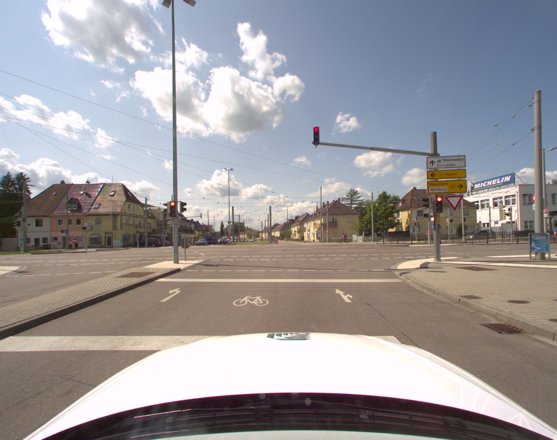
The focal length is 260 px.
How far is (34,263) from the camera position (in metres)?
16.6

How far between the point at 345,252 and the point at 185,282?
1252 centimetres

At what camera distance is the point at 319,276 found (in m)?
9.34

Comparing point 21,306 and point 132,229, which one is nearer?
point 21,306

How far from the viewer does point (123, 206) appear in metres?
51.3

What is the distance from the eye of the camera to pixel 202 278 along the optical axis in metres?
8.99

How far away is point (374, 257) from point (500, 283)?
27.9ft

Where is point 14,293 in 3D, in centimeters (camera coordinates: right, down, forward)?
(-727, 201, 739)

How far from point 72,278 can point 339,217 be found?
2277 inches

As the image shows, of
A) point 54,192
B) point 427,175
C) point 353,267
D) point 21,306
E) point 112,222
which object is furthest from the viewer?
point 54,192

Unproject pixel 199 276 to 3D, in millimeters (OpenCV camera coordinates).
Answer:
(-2799, 2018, 9422)

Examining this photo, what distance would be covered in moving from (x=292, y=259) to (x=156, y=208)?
58462 mm

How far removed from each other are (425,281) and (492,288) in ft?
5.23

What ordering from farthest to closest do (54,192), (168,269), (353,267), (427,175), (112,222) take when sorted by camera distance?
(54,192) → (112,222) → (427,175) → (353,267) → (168,269)

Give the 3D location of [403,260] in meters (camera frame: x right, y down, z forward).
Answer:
(6.67, 2.14, 13.77)

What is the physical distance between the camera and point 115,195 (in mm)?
52523

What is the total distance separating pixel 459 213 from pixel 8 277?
190ft

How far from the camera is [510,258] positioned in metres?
13.0

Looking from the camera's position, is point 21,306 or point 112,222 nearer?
point 21,306

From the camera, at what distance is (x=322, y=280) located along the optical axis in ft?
28.1

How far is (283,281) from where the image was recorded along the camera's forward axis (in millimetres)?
8339

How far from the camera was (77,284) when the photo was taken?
295 inches

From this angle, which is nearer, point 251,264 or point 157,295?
point 157,295
